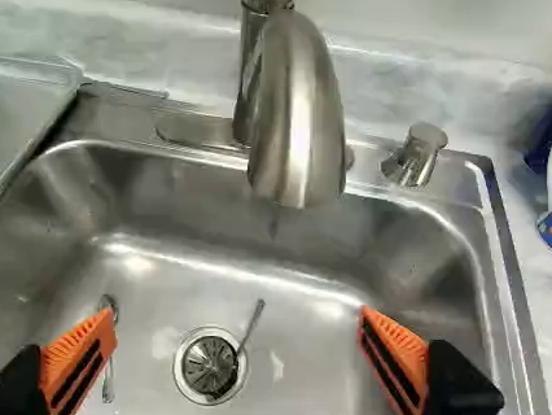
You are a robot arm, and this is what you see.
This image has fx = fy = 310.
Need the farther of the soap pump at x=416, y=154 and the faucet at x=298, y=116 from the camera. The soap pump
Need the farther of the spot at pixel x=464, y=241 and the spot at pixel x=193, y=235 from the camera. The spot at pixel x=193, y=235
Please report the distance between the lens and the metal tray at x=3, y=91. About 42.0cm
